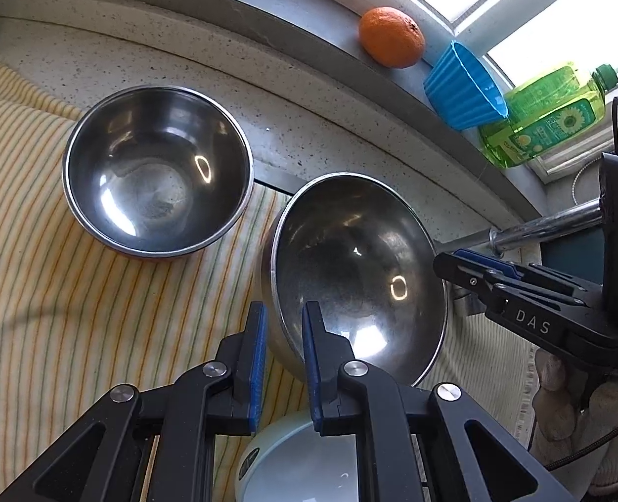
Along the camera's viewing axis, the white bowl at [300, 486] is 6.5 in out.
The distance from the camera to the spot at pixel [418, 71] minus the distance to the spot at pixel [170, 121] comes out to 6.0 in.
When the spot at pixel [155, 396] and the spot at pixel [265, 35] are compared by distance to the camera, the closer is the spot at pixel [155, 396].
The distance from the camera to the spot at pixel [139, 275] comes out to 6.8 in.
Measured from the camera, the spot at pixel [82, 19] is 7.2 in away.
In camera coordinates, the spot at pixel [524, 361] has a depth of 15.8 in.
